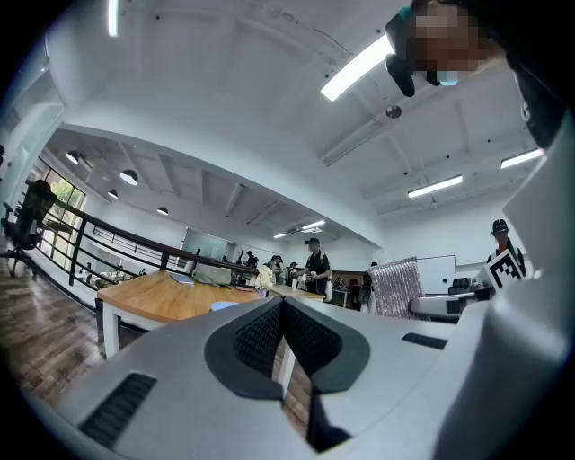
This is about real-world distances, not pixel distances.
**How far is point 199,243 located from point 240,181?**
Close to 4.87 metres.

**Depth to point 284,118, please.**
I'd say 2.10 metres.

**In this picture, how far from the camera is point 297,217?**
About 5.43 metres from the camera.

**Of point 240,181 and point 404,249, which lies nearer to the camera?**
Point 240,181 is in front.

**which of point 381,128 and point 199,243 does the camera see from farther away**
Point 199,243 is the more distant one.

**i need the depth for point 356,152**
Roughly 2.40 metres.

